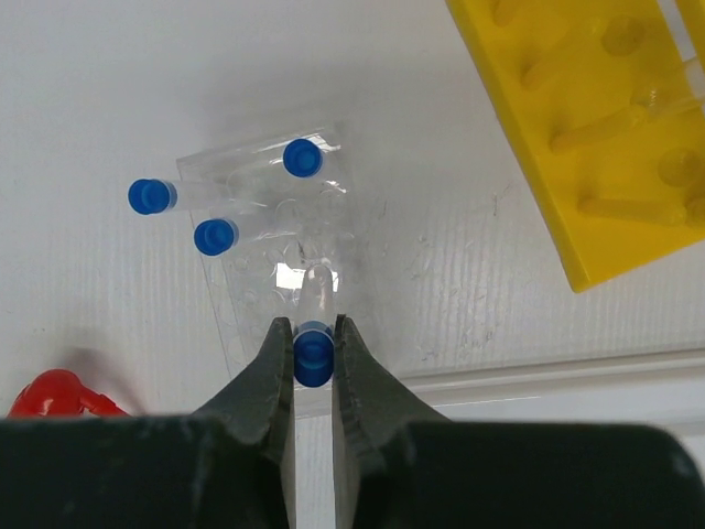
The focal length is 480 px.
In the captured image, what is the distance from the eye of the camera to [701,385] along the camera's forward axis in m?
0.229

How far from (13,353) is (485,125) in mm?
296

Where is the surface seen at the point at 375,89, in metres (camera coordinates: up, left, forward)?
(0.088, -0.011, 0.241)

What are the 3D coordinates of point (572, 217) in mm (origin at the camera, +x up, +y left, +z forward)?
(22, -101, 226)

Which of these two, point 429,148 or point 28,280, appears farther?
point 28,280

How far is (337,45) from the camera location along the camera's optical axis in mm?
240

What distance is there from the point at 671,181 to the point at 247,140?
20.2cm

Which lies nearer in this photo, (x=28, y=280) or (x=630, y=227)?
(x=630, y=227)

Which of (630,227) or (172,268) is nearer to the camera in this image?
(630,227)

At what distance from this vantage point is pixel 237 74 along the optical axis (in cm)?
24.5

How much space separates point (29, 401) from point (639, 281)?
1.020ft

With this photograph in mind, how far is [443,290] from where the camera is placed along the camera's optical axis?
24.8cm

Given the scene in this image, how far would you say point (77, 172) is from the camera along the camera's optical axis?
256 millimetres

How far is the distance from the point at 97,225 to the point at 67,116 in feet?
0.204

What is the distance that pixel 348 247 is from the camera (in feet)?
0.819

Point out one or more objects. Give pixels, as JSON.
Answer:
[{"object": "small clear blue-capped tube", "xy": [317, 289]}, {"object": "yellow holed rack", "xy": [614, 143]}, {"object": "clear holder", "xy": [263, 256]}]

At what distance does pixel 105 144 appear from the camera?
0.253 metres

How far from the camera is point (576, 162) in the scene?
0.223 m
